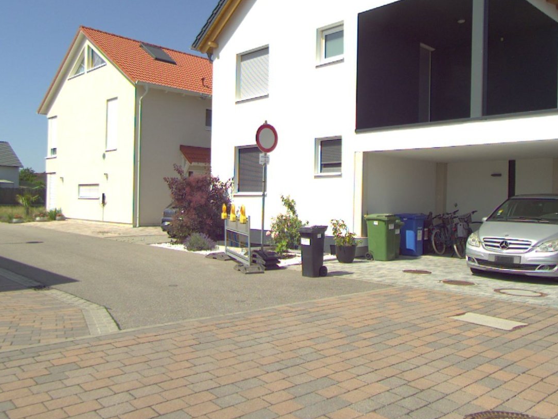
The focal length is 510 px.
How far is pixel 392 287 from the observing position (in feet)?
26.4

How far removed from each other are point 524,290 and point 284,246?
7.15 meters

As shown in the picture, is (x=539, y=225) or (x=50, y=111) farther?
(x=50, y=111)

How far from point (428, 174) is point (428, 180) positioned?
0.20 m

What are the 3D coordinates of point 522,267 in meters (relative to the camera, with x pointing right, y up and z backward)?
(4.27, -0.98, -9.24)

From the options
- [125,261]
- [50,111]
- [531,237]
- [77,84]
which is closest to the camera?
[531,237]

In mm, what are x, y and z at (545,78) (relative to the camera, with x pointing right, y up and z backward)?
(6981, 3317, -13712)

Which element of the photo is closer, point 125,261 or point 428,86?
point 125,261

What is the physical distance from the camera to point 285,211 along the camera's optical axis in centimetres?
1434

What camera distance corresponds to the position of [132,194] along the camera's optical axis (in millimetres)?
20688

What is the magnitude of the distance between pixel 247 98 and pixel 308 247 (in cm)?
725

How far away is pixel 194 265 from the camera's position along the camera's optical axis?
10183 mm

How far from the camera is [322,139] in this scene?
1366 cm

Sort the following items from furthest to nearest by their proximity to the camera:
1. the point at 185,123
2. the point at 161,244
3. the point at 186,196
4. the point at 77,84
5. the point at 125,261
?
the point at 77,84 → the point at 185,123 → the point at 186,196 → the point at 161,244 → the point at 125,261

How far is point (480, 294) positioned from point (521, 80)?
8.73 metres

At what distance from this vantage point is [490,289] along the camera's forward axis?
25.9ft

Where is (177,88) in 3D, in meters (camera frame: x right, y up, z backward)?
(-4.50, 5.12, -21.99)

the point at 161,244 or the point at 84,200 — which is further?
the point at 84,200

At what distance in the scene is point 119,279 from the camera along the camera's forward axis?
8.45m

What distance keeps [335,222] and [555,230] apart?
430cm

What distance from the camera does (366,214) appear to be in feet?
40.8

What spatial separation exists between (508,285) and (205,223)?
929 centimetres

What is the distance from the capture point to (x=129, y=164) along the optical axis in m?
20.6
